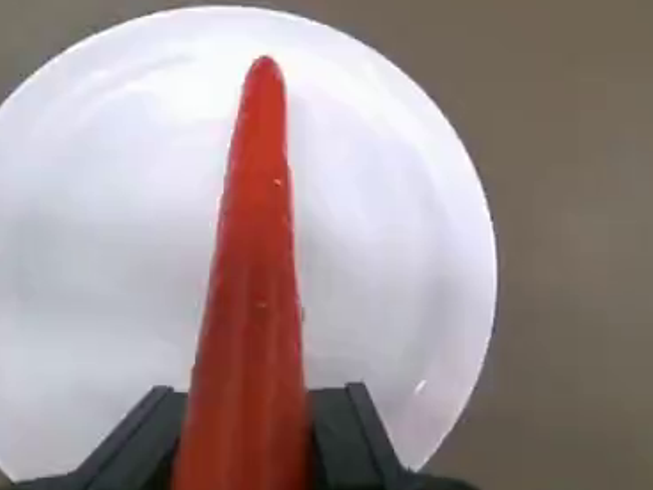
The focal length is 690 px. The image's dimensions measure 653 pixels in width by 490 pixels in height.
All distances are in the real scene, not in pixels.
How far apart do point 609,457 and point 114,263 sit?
207mm

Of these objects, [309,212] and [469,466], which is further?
[469,466]

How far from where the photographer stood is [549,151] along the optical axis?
261 millimetres

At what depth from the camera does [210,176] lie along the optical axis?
0.232 meters

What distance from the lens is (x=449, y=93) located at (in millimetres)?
251

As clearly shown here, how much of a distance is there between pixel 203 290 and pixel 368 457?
0.132 meters

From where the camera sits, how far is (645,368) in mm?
281

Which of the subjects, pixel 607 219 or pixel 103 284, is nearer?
pixel 103 284

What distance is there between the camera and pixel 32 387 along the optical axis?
0.738 feet

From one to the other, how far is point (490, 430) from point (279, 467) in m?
0.172

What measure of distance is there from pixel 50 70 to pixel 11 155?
30mm

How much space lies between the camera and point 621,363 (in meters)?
0.278

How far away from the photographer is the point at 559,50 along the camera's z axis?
10.14 inches

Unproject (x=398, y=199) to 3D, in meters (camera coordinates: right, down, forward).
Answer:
(0.026, -0.017, 0.247)

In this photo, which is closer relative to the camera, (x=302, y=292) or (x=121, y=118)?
(x=121, y=118)

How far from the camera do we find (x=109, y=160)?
0.223 m

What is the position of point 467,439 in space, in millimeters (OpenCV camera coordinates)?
(54, 74, 269)

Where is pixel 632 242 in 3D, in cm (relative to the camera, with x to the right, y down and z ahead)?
(12.0, -0.1, 27.3)

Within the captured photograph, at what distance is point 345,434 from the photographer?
124mm

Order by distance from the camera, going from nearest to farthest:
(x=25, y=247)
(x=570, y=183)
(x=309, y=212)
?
(x=25, y=247) → (x=309, y=212) → (x=570, y=183)

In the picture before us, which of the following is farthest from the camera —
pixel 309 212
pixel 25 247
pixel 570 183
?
pixel 570 183

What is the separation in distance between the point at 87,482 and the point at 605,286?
8.74 inches

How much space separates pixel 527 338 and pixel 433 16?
12.6 cm
